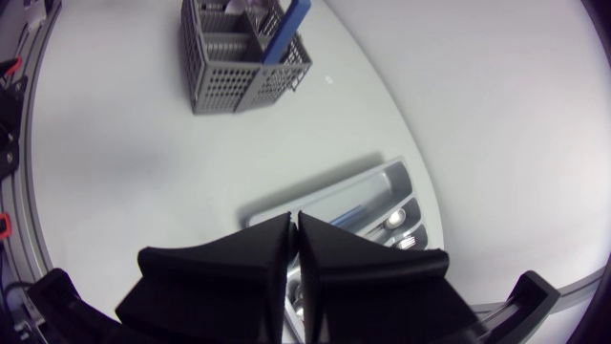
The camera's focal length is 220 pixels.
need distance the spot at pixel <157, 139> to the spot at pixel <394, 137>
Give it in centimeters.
55.2 cm.

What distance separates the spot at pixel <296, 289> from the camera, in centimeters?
27.9 cm.

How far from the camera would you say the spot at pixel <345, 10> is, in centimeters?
64.4 cm.

